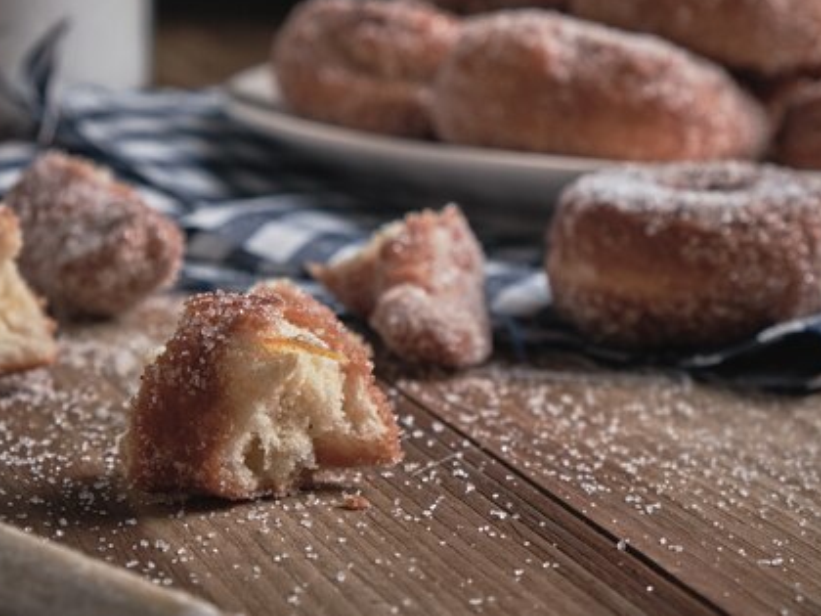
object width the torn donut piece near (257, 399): 4.5 centimeters.
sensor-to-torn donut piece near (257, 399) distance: 48.8 centimeters.
